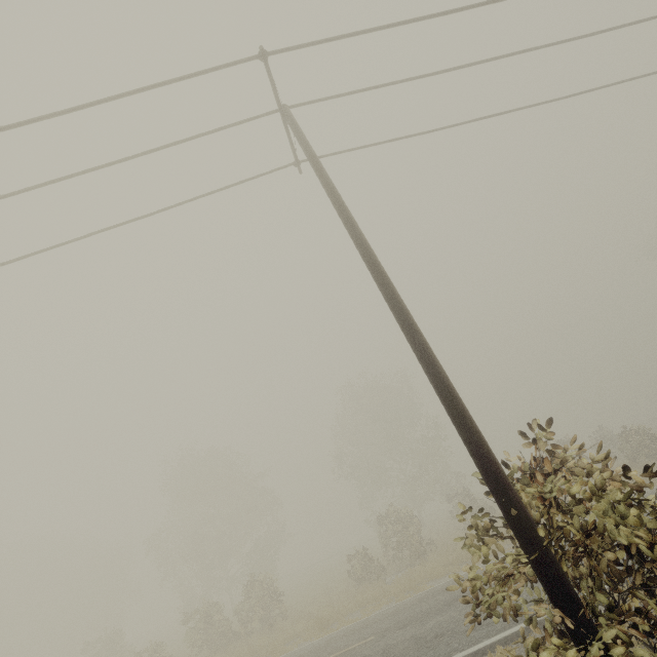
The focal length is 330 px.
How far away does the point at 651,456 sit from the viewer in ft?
66.7

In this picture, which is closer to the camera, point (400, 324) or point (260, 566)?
point (400, 324)

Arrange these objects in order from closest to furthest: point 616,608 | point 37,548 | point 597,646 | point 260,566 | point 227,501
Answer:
point 597,646 → point 616,608 → point 260,566 → point 227,501 → point 37,548

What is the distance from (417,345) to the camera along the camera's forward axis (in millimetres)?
4754

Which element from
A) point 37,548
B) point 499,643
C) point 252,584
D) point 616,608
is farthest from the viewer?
point 37,548

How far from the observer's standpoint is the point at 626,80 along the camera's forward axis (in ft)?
30.7

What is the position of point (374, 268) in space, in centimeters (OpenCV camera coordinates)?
(76, -100, 548)

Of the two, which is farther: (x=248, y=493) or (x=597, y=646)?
(x=248, y=493)

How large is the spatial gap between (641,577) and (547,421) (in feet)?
5.66

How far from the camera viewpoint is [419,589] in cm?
1442

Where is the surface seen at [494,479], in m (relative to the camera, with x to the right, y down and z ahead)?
(1.94, 1.78, 3.85)

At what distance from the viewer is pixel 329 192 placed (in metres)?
6.50

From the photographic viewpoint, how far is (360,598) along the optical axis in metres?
17.2

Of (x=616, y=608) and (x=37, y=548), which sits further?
(x=37, y=548)

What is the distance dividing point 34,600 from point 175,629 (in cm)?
1774

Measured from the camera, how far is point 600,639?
10.3ft

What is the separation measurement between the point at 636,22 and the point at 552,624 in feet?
43.6
